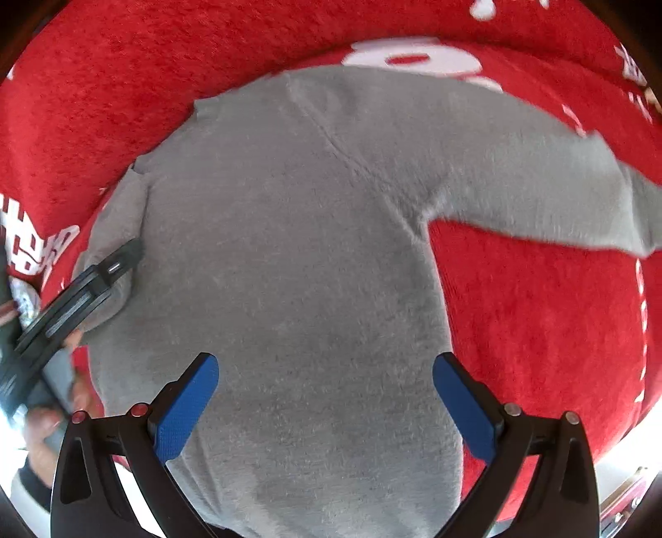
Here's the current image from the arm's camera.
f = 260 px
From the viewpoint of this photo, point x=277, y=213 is 15.9 cm away.
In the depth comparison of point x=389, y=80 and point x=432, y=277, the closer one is point x=432, y=277.
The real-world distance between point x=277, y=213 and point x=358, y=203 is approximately 5.3 cm.
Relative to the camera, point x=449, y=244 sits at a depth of 13.2 cm.
